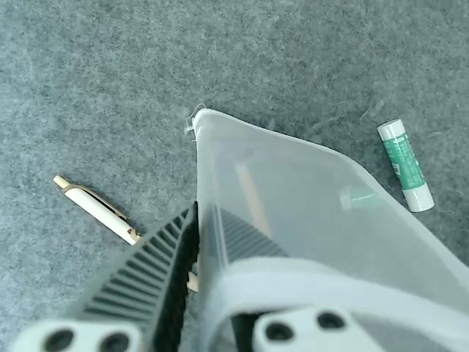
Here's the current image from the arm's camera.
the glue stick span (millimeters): 77
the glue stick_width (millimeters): 20
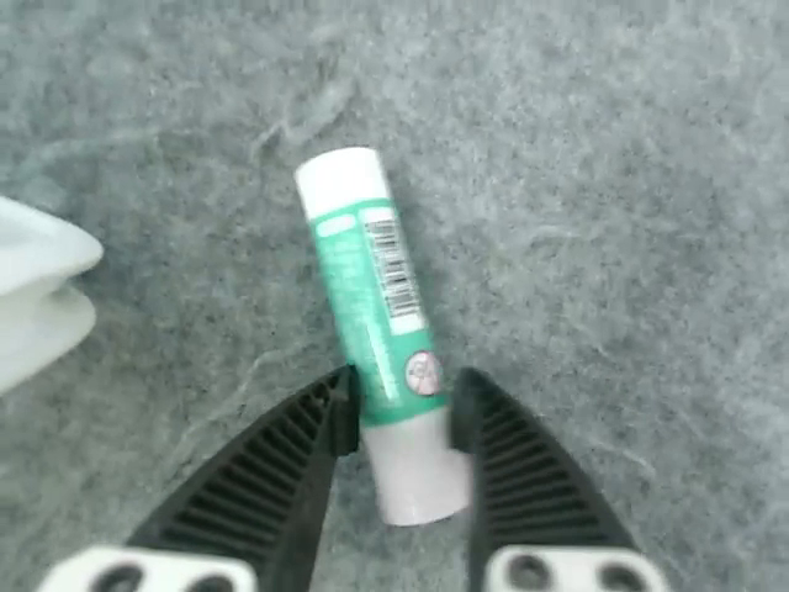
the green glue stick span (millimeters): 84
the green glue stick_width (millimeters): 20
